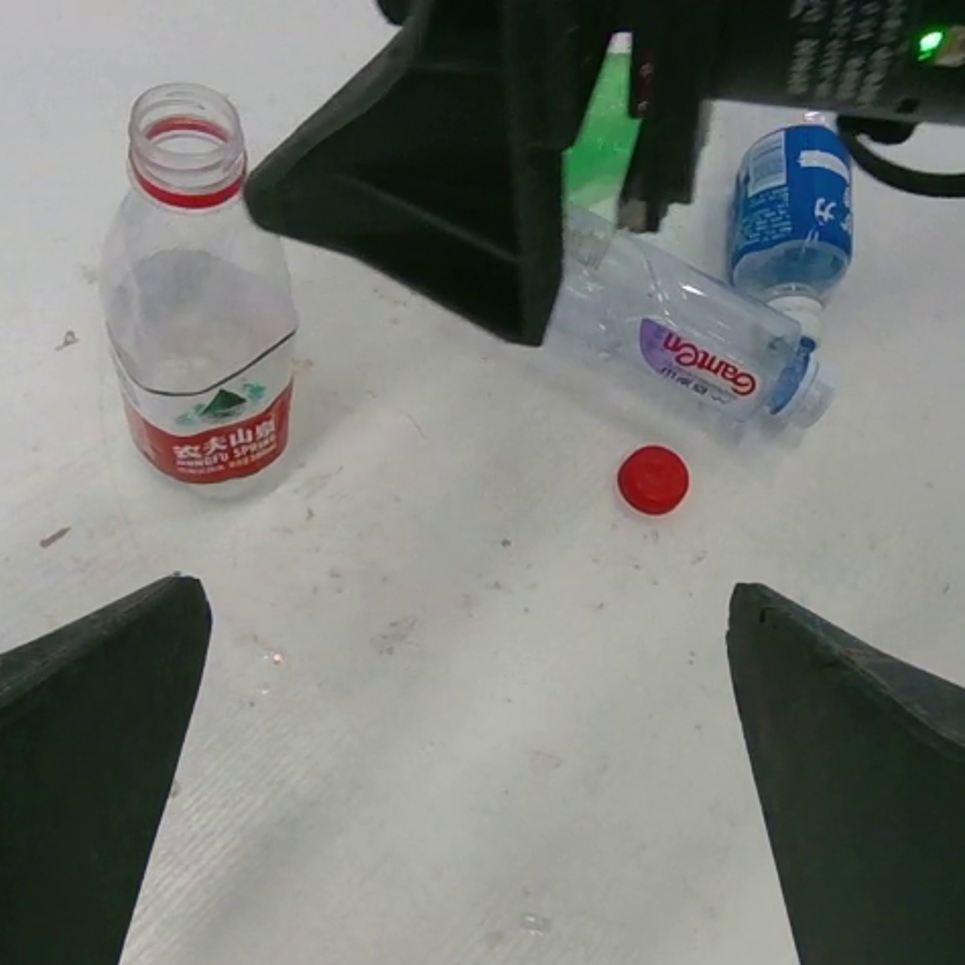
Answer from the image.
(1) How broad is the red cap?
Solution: 1.2 in
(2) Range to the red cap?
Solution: 16.3 in
